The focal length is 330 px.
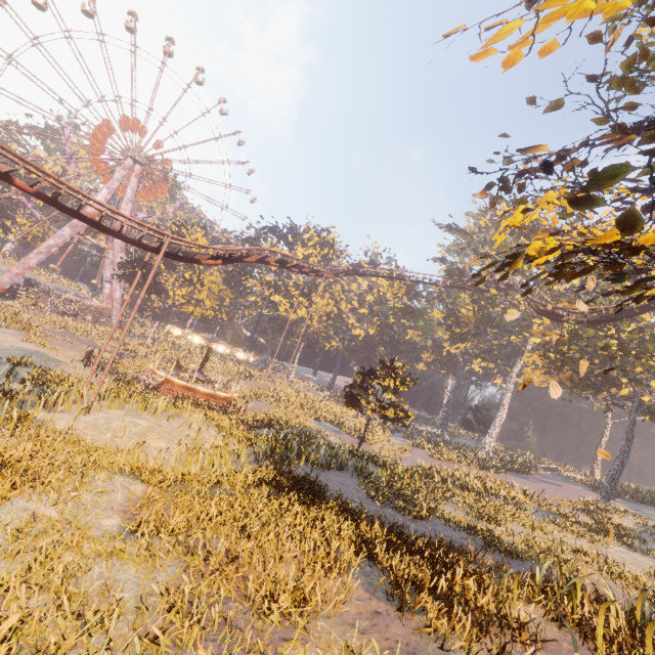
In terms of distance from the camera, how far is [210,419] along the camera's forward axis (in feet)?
65.3

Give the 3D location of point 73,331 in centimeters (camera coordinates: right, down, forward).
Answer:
(-3245, 46, 4178)

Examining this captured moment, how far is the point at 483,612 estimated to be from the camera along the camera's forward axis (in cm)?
537

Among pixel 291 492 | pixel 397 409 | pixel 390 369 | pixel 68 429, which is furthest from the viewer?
pixel 390 369

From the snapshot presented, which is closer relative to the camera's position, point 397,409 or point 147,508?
point 147,508

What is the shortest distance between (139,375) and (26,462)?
23795mm

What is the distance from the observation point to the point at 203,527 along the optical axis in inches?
271

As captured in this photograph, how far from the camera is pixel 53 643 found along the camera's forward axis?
343 centimetres

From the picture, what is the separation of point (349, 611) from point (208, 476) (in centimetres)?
598

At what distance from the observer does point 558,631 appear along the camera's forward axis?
5.94 meters

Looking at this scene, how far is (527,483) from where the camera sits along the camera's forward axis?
88.7 ft

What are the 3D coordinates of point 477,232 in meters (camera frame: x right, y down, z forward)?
(24.81, -15.66, 54.19)

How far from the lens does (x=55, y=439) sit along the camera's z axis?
12250mm

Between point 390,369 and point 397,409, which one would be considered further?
point 390,369

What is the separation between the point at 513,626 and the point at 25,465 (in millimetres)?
10425

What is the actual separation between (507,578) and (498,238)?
25.9ft

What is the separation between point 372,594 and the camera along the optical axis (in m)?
5.96

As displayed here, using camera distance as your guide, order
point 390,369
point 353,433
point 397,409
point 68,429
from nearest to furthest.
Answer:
point 68,429, point 397,409, point 390,369, point 353,433

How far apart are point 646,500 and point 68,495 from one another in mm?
40334

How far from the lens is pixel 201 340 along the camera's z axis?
2623 centimetres

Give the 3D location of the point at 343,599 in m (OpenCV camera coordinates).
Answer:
(0.26, 4.43, 5.34)

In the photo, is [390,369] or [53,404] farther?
[390,369]

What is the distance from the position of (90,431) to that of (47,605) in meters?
11.1
